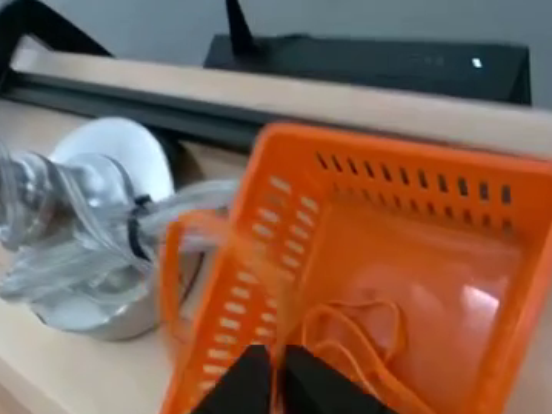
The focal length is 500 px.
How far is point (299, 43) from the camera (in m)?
0.70
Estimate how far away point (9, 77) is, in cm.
38.6
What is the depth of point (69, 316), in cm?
27.5
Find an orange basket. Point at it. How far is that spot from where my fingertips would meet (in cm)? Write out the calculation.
Where the fingertips would meet: at (276, 364), depth ≈ 10.9 cm
Orange basket: at (406, 231), depth ≈ 21.8 cm
Ahead = object depth - fingertip depth = 21.8 - 10.9 = 10.9 cm
Right of the fingertips ≈ 6.8 cm
Down from the fingertips ≈ -3.9 cm
Distance = √(ahead² + right² + down²) = √(10.9² + 6.8² + (-3.9)²) = 13.4 cm
